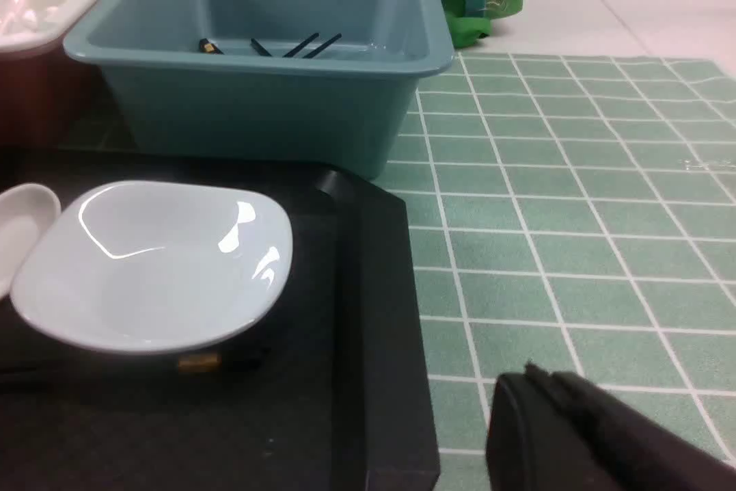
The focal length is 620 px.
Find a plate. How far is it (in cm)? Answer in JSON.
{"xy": [155, 267], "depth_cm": 33.5}
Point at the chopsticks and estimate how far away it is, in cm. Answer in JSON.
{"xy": [199, 360], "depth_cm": 28.1}
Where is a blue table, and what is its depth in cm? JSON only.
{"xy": [579, 226], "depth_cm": 39.0}
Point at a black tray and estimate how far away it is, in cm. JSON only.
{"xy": [380, 308], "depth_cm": 28.6}
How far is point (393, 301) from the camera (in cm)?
29.0
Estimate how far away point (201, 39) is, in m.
0.61
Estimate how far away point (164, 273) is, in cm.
33.2
